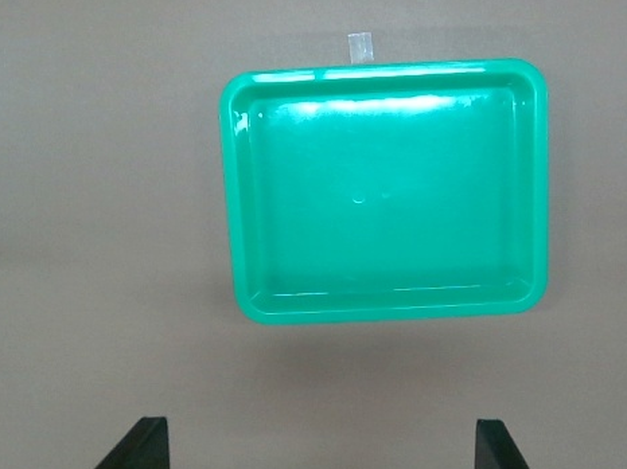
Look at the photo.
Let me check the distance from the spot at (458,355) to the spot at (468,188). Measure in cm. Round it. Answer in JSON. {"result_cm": 19}
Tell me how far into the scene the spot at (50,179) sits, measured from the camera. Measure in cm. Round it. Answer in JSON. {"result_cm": 59}
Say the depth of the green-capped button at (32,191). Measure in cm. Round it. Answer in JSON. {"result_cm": null}
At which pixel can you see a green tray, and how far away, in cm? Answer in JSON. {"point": [384, 188], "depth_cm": 56}
